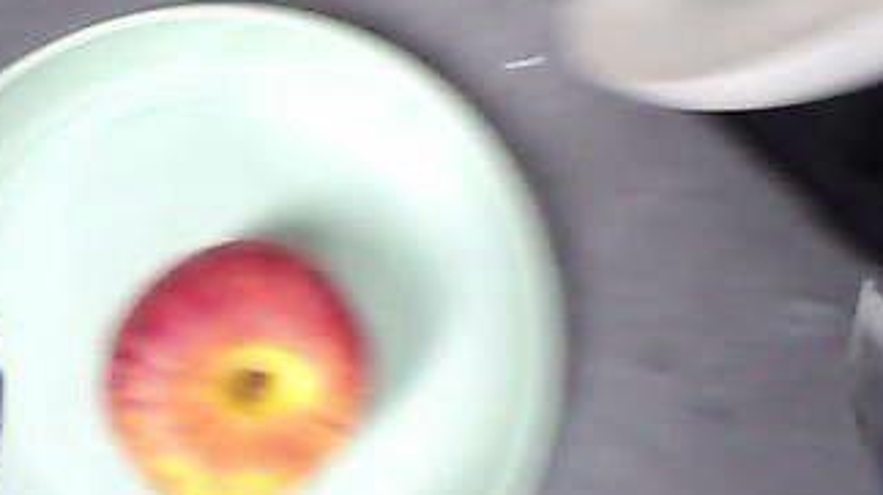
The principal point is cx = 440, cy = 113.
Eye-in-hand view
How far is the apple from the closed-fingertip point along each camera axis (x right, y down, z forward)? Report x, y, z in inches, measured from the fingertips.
(-2.0, 1.6, 6.9)

